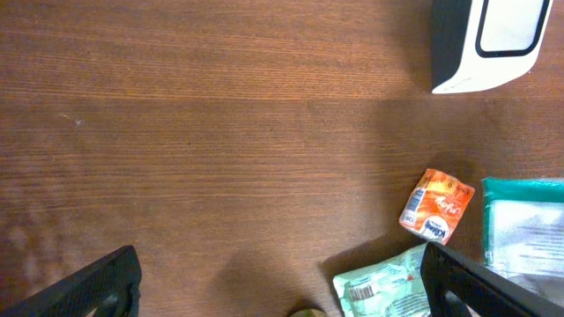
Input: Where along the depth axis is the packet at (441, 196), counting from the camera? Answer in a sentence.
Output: The packet at (441, 196) appears at a camera distance of 32.1 cm.
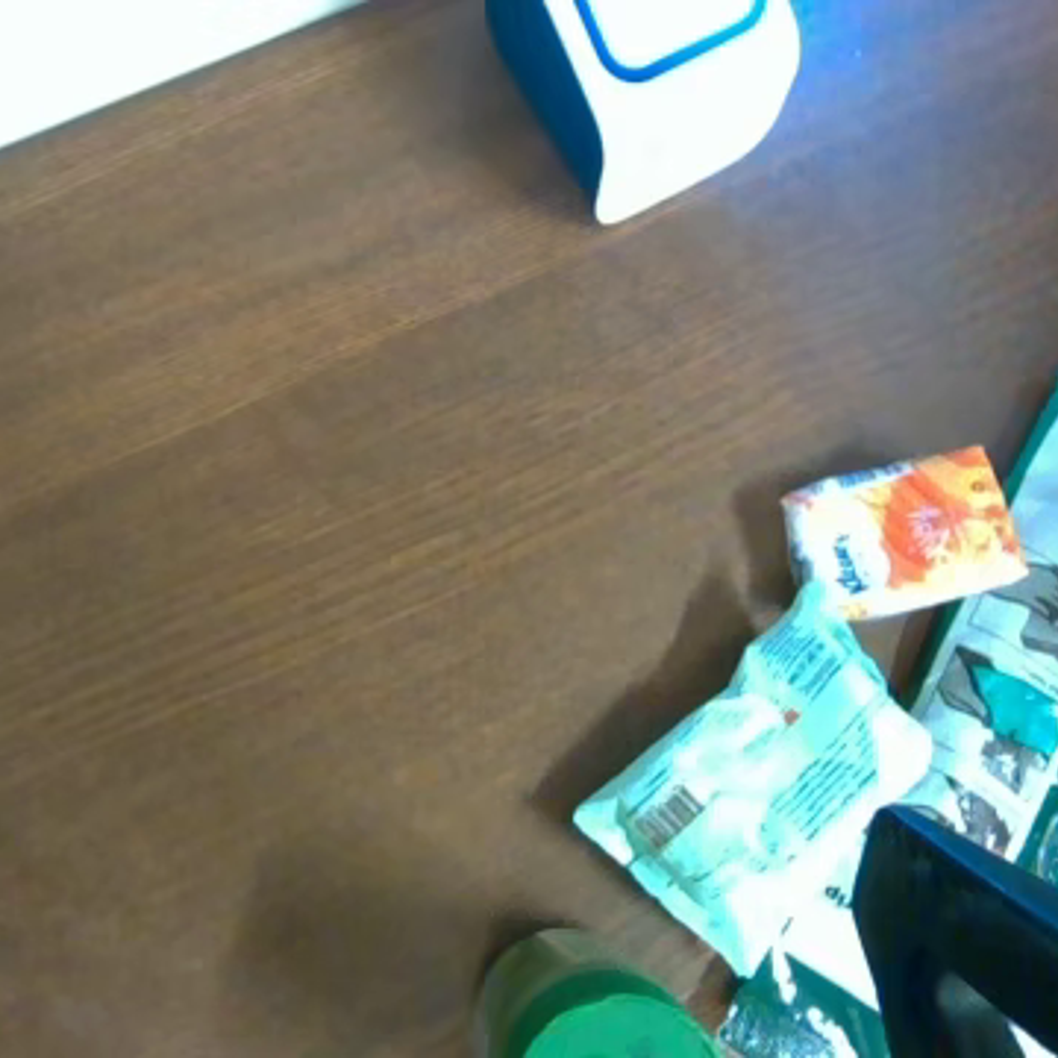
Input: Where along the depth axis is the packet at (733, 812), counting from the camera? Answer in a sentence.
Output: The packet at (733, 812) appears at a camera distance of 34.0 cm.
